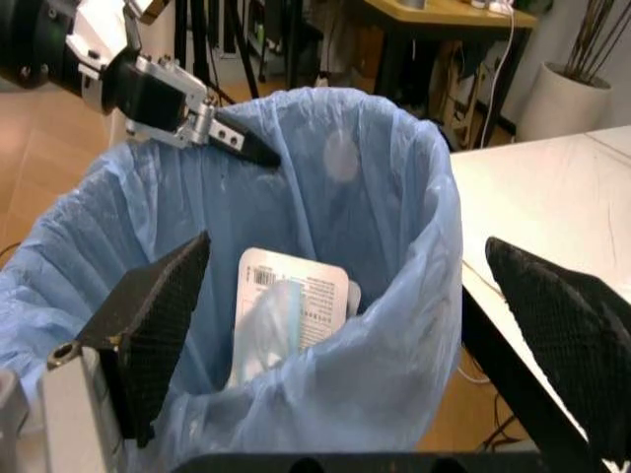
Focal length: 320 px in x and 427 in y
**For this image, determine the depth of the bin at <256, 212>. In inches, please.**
Close to 11.4 in.

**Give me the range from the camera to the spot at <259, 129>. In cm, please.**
26.9 cm or so.

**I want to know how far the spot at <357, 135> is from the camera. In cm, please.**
About 25.7 cm from the camera.

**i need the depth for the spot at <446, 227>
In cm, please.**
About 16.2 cm from the camera.

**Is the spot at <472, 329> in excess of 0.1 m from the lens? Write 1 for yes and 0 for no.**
1

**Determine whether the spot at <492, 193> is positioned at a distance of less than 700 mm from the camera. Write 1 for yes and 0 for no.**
1

